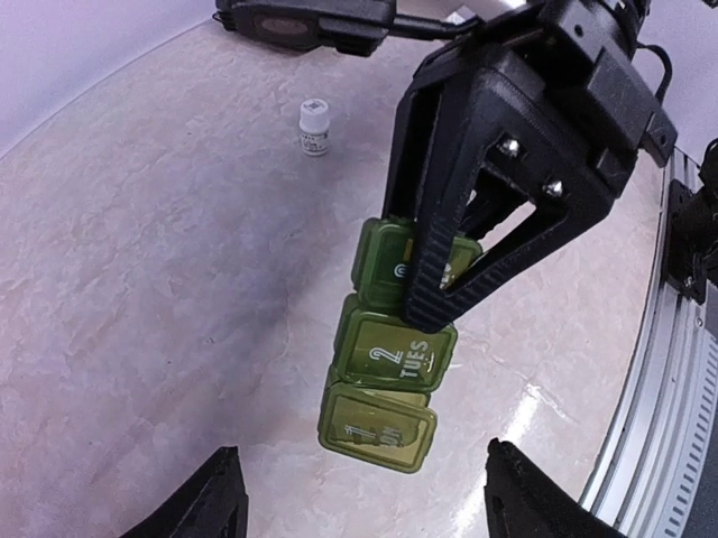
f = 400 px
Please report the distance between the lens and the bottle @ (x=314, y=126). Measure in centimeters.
approx. 34 cm
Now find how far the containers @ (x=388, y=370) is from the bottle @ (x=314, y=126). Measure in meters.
approx. 0.27 m
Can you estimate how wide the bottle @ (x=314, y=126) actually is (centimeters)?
approx. 3 cm
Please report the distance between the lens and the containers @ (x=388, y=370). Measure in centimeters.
approx. 13 cm
